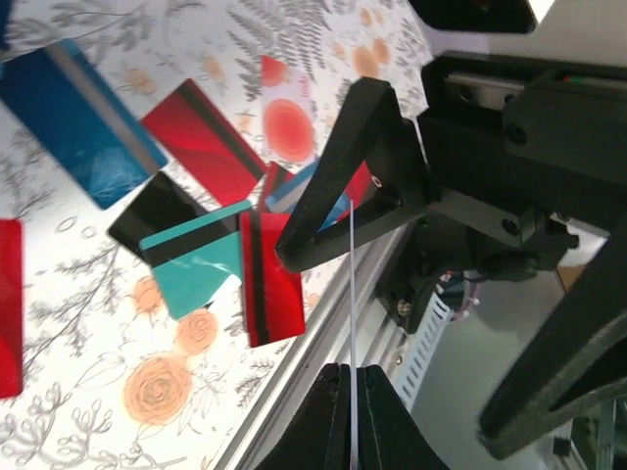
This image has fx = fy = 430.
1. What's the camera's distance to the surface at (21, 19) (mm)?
233
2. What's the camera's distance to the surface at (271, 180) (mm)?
335
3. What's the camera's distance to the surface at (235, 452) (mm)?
287
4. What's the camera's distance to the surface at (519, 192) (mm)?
150
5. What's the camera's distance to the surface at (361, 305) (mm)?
388
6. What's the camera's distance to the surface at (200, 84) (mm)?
302
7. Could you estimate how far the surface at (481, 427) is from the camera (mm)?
90
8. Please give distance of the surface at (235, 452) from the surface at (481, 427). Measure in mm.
240
